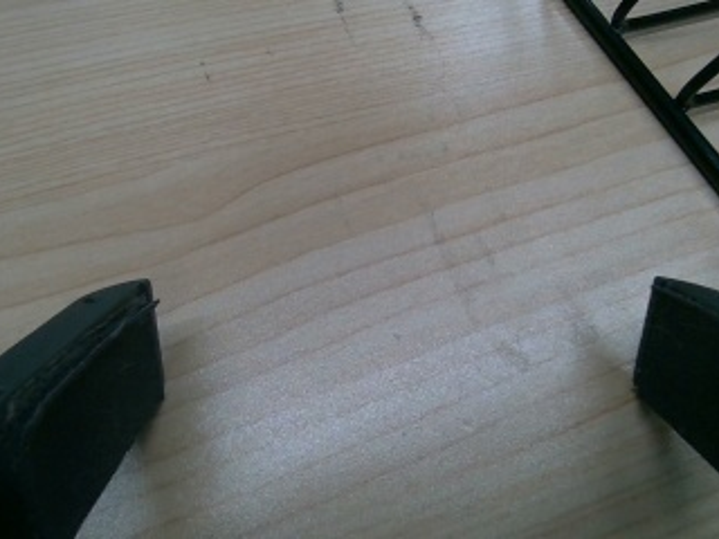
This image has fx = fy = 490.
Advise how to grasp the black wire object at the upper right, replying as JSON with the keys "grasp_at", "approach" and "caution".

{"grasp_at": "the long straight outer bar", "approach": "close one finger on each side of the bar", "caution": "avoid scraping the tabletop or catching the curved wires"}

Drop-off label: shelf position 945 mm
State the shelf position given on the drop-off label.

The shelf position on the label is 945 mm.

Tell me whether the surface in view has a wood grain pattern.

Yes, it does.

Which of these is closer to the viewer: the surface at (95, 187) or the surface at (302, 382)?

the surface at (302, 382)

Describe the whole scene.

Two dark gripper fingers reach in from the lower left and right over a pale wood-grain surface with a few dark marks and smudges. Part of a black wire object with curved pieces shows in the upper right corner. The area between the fingers is empty.

